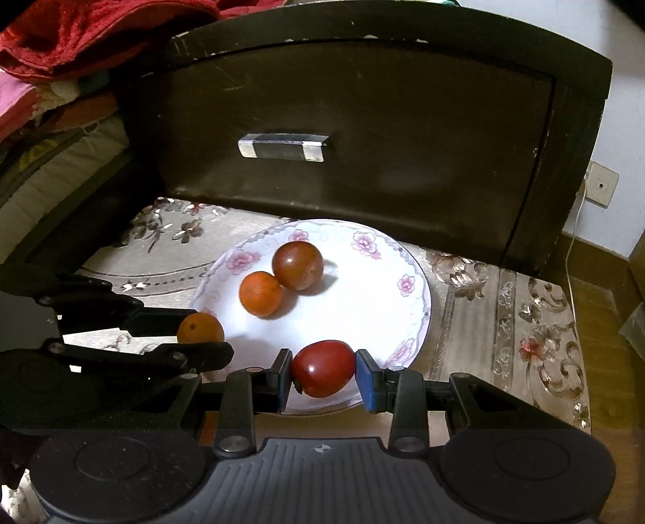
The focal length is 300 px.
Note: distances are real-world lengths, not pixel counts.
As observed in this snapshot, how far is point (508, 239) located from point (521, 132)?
10.5 centimetres

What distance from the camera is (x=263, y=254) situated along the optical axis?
0.887ft

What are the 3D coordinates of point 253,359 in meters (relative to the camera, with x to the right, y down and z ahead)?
(-0.052, 0.055, 0.210)

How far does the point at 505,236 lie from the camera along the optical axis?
0.239 meters

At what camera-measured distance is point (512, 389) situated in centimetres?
17.6

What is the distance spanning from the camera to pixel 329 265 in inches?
10.42

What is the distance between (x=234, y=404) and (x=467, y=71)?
0.240 m

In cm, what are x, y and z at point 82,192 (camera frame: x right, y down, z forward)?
(-34.0, -12.8, 30.0)

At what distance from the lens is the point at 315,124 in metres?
0.239

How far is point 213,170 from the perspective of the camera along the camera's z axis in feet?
1.065

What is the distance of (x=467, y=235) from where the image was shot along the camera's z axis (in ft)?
0.848

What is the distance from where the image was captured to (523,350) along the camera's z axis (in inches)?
7.72

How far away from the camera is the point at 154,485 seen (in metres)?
0.037

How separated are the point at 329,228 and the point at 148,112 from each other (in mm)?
286

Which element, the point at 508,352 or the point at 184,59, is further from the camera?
the point at 184,59

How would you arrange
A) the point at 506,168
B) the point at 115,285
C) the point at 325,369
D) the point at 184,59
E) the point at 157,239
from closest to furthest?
the point at 325,369
the point at 506,168
the point at 184,59
the point at 115,285
the point at 157,239

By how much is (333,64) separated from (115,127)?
13.33 inches

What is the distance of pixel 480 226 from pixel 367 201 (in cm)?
11.1

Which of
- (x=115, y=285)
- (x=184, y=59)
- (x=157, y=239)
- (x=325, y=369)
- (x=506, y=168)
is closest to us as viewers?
(x=325, y=369)

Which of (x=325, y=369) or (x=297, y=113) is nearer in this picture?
(x=325, y=369)

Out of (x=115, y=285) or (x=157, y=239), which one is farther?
(x=157, y=239)

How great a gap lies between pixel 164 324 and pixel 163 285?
13.5cm

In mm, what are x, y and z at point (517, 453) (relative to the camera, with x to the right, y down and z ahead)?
(40, 35, 44)
